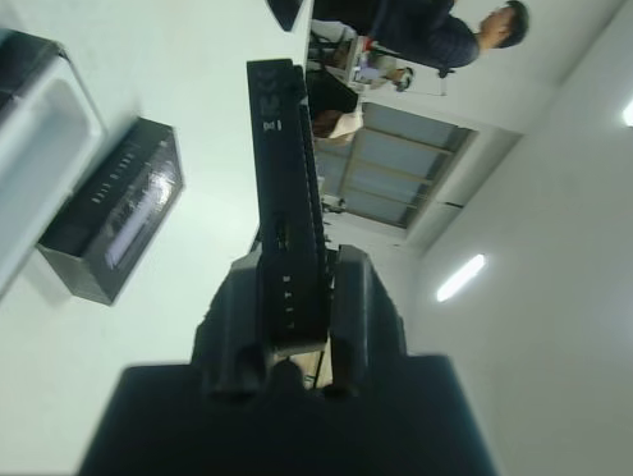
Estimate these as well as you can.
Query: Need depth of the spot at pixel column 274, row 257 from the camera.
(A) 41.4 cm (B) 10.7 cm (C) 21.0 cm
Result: (B)
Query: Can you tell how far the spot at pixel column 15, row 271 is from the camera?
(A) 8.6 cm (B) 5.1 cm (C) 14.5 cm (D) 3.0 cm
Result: (C)
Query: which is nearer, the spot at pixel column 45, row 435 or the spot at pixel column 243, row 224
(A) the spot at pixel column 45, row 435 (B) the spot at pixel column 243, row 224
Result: (A)
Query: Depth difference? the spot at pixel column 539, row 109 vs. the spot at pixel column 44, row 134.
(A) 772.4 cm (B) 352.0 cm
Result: (B)
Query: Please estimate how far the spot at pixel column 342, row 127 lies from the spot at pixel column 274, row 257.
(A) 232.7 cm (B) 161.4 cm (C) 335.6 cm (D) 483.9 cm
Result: (A)
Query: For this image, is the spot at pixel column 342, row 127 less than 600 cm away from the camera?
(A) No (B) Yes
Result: (B)
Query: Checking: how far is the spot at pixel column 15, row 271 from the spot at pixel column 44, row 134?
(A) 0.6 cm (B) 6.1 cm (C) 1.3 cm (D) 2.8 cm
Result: (B)
